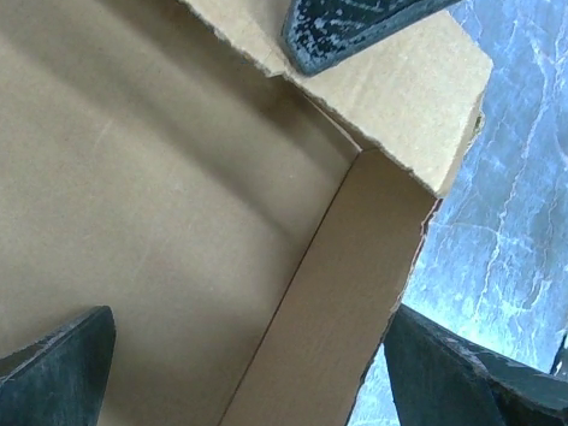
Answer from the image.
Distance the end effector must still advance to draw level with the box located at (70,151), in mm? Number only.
43
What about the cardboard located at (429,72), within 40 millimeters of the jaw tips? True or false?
false
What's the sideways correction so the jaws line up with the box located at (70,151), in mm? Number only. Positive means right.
-55
